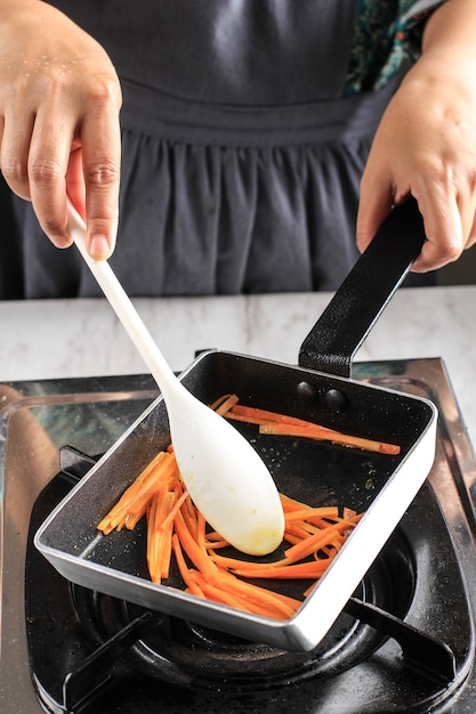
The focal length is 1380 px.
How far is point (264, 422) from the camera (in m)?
0.757
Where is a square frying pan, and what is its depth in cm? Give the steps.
Pixel: (281, 456)
Opposite edges: (117, 597), (421, 244)
Apparent size = √((421 − 117)² + (597 − 244)²) = 466 px
Real size ≈ 24.4 cm
Depth = focal length × real size ÷ apparent size = 1380 × 24.4 ÷ 466 = 72.3 cm
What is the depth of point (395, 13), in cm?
99.6
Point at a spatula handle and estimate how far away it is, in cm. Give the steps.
Pixel: (122, 305)
Opposite edges: (67, 207), (166, 389)
Apparent size = √((166 − 67)² + (389 − 207)²) = 207 px
Real size ≈ 10.4 cm
Depth = focal length × real size ÷ apparent size = 1380 × 10.4 ÷ 207 = 69.3 cm
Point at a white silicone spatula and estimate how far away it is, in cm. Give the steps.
Pixel: (202, 437)
Opposite edges: (69, 208), (271, 550)
Apparent size = √((271 − 69)² + (550 − 208)²) = 397 px
Real size ≈ 19.9 cm
Depth = focal length × real size ÷ apparent size = 1380 × 19.9 ÷ 397 = 69.2 cm
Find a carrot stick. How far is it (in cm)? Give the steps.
Pixel: (301, 429)
Opposite edges: (228, 411), (400, 449)
Apparent size = √((400 − 228)² + (449 − 411)²) = 176 px
Real size ≈ 9.6 cm
Depth = focal length × real size ÷ apparent size = 1380 × 9.6 ÷ 176 = 75.3 cm
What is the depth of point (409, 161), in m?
0.802
